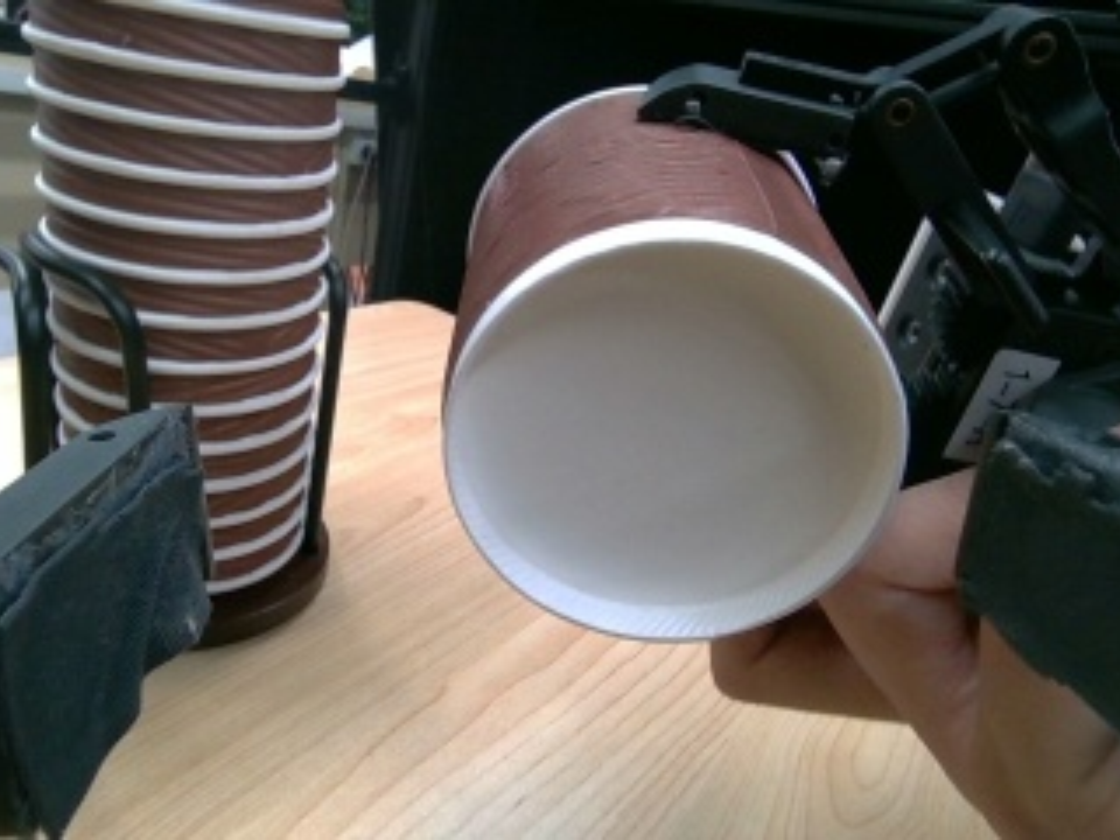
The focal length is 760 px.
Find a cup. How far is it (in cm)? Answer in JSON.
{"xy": [677, 407], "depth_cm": 11.1}
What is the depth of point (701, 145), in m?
0.131
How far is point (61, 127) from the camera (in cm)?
20.5
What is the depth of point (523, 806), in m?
0.234
